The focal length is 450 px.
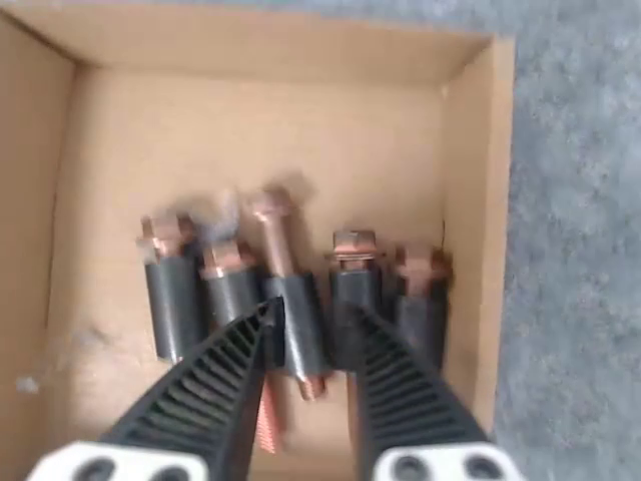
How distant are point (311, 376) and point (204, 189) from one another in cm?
8.1

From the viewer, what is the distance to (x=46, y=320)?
17.3 centimetres

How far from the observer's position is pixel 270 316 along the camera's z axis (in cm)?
12.2

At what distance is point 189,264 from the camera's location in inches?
6.57

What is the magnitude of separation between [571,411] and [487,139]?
10.6 centimetres

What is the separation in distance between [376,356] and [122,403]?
0.391 feet

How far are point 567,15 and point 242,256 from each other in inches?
6.07

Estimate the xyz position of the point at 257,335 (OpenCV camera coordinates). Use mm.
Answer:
(-15, 25, 115)

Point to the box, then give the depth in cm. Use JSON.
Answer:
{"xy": [261, 45], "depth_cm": 15.5}

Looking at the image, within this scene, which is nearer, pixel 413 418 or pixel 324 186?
pixel 413 418

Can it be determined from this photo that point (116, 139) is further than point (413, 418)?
Yes

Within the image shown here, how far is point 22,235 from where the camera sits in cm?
15.8

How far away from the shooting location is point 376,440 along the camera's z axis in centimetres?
8.2

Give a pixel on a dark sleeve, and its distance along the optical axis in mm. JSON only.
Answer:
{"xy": [172, 302], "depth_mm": 163}

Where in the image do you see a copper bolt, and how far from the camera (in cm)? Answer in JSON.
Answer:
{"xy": [353, 244], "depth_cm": 16.3}

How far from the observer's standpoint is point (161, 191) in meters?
0.177

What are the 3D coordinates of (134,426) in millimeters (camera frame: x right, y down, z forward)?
(-33, 35, 83)

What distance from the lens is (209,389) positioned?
0.095 metres

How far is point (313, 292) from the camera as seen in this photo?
165mm
